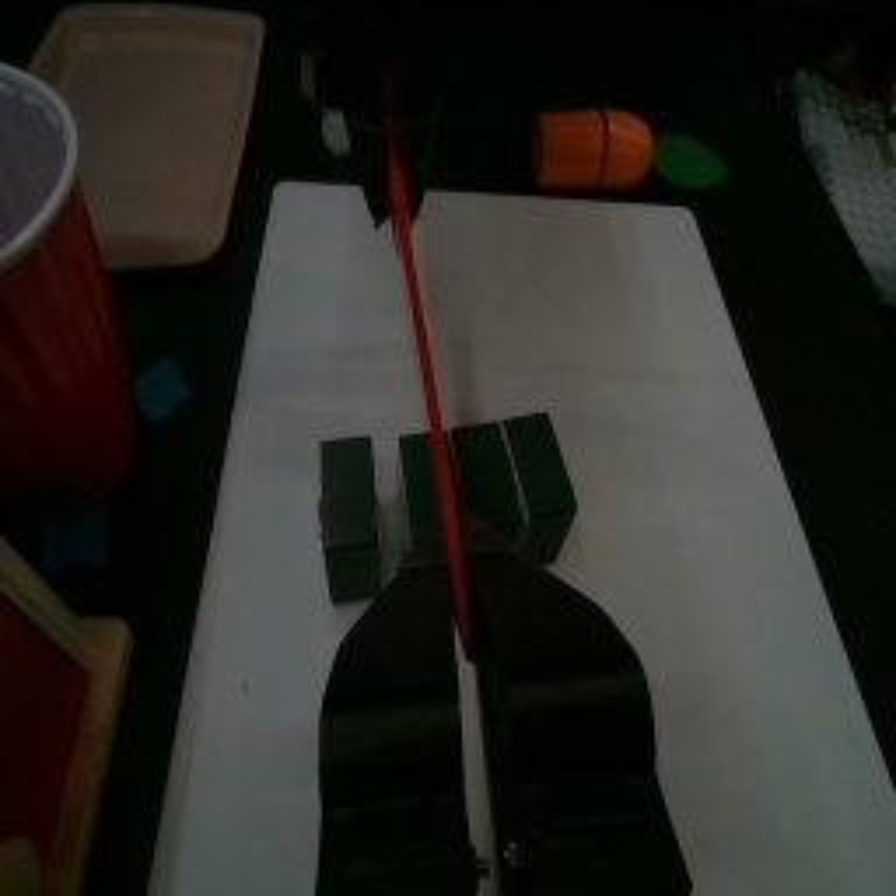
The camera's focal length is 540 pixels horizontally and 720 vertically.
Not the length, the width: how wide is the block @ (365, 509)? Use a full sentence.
A grasp on the block @ (365, 509) requires a jaw opening of about 19 mm.
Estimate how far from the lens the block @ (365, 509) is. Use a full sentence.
The picture puts the block @ (365, 509) at a depth of 201 mm.
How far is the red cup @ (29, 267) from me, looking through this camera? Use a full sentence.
From where the picture was taken, the red cup @ (29, 267) is about 167 mm away.
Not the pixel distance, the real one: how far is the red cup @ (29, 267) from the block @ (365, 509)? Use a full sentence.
Going straight from the red cup @ (29, 267) to the block @ (365, 509) covers 121 mm.
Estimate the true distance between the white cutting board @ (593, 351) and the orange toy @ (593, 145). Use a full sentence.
Measured point to point, the white cutting board @ (593, 351) and the orange toy @ (593, 145) are 119 mm apart.
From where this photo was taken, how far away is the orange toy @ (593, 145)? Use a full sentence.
From where the picture was taken, the orange toy @ (593, 145) is about 346 mm away.
